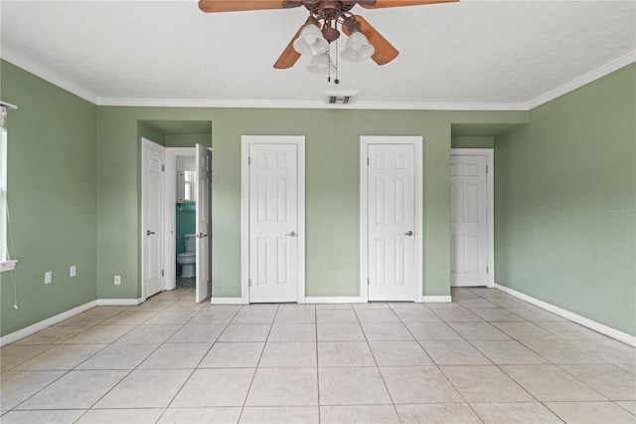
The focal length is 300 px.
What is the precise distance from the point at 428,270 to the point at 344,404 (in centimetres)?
241

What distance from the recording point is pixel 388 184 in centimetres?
379

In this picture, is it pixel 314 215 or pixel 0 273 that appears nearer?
pixel 0 273

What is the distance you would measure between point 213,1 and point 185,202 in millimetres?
4621

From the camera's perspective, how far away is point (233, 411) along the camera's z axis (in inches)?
68.4

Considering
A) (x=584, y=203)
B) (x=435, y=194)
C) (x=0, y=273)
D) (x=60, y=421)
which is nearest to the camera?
(x=60, y=421)

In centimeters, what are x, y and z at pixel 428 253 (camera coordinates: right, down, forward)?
(142, 53, 380)

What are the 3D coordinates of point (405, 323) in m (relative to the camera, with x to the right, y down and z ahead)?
(0.92, 1.16, 3.08)

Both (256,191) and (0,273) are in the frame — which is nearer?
(0,273)

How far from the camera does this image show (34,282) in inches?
111

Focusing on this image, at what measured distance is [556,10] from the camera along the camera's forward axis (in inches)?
80.0

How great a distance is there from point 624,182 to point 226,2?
3525 mm

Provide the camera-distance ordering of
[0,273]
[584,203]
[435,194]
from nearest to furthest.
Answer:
[0,273], [584,203], [435,194]

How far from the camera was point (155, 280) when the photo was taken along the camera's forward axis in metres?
4.14

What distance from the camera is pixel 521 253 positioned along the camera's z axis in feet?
13.1

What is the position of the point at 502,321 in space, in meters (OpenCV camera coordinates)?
(1.95, 1.16, 3.14)

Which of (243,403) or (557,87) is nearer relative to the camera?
(243,403)

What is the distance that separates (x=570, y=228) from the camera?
3211 millimetres

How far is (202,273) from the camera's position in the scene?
379cm

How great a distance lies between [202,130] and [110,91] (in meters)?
1.12

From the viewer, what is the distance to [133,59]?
2.69 m

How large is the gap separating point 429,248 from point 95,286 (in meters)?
4.18

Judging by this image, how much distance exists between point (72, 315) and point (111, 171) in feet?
5.53
